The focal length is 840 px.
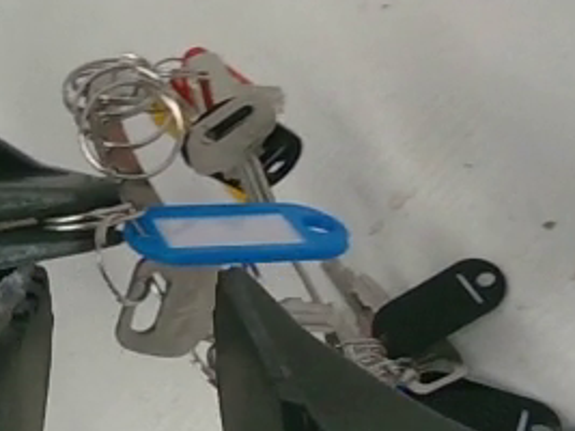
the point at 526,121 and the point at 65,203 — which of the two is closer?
the point at 65,203

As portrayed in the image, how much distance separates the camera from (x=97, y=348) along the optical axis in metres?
0.373

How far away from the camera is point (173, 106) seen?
195 millimetres

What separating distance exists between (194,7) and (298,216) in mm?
241

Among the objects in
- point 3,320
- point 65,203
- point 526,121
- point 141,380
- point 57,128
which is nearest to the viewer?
point 3,320

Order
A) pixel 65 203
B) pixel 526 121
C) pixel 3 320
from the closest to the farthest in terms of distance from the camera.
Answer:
pixel 3 320 → pixel 65 203 → pixel 526 121

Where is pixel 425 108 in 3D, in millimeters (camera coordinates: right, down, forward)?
(51, -41, 332)

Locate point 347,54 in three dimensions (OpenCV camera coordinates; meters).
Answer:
(0.024, -0.066, 0.353)

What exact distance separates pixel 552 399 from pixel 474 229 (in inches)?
2.44

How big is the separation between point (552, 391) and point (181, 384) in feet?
0.464

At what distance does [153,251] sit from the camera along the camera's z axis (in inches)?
6.43

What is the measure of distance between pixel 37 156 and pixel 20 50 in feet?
0.224

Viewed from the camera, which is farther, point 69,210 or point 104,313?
point 104,313

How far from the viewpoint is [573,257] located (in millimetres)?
297

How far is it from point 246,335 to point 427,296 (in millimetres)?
205

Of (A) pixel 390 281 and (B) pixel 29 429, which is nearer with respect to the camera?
(B) pixel 29 429

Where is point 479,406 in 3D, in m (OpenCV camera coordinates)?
(0.061, 0.062, 0.293)

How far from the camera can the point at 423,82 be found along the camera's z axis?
33.5cm

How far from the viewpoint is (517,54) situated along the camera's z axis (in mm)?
322

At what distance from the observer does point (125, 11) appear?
0.415 metres

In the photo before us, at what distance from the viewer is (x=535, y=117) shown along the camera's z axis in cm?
31.4

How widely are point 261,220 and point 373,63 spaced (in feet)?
0.608

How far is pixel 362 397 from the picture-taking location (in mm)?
90
